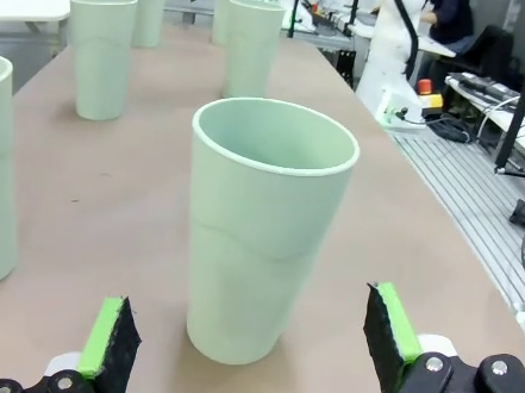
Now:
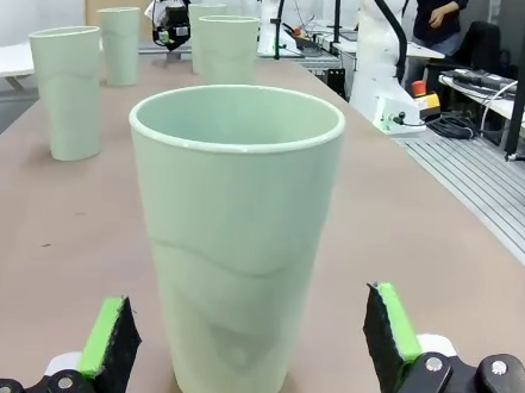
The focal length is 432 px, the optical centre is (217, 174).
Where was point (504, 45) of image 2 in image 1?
[515, 53]
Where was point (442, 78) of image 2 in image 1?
[448, 79]
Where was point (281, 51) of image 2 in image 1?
[296, 26]
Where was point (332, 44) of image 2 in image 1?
[347, 26]
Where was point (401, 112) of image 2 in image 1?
[404, 108]
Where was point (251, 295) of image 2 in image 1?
[266, 274]
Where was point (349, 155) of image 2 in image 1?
hidden
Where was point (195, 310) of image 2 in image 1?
[220, 279]
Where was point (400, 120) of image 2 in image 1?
[402, 116]
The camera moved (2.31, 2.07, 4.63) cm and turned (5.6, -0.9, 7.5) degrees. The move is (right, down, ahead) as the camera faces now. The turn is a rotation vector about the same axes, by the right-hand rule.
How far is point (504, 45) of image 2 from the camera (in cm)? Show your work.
Same point in image 1: (515, 53)
Lens distortion: too large to triangulate
Depth ≈ 300.7 cm
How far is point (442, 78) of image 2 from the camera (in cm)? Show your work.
Same point in image 1: (448, 79)
Lens distortion: too large to triangulate
Depth ≈ 121.9 cm
